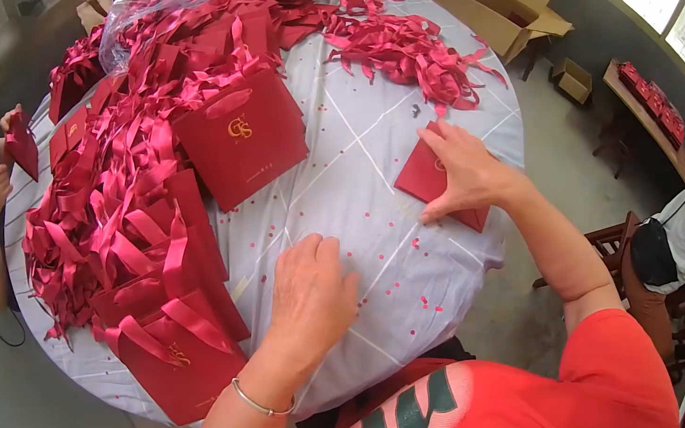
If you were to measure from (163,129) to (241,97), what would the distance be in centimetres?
11.2

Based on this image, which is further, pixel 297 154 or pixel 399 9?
pixel 399 9

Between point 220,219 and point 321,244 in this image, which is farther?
point 220,219

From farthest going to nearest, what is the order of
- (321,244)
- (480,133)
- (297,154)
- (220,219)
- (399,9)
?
(399,9) > (480,133) > (297,154) > (220,219) > (321,244)

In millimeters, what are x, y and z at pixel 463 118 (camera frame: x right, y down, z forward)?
(207, -164, 447)

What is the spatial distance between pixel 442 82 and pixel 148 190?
488 mm

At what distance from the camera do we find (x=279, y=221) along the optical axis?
35.7 cm

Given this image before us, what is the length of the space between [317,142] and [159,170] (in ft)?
0.74

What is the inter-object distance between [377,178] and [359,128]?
92 millimetres

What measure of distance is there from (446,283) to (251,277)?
9.23 inches

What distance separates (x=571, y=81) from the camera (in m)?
1.65

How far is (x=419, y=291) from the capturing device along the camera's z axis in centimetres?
32.7

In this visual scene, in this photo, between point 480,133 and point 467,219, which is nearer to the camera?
point 467,219

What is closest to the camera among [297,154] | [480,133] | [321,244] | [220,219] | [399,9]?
[321,244]

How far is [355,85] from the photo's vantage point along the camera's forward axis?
47.4cm

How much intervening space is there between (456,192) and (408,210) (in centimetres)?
7.1

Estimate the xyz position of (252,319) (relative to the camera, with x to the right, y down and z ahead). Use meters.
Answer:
(-0.102, 0.119, 0.301)

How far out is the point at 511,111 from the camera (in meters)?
0.48

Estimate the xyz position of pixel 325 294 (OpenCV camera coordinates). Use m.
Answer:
(-0.015, 0.069, 0.243)

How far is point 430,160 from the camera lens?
39.8 centimetres

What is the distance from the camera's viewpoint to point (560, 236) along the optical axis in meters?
0.27

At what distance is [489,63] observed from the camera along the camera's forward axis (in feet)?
1.79

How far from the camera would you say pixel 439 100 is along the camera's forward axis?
1.504ft
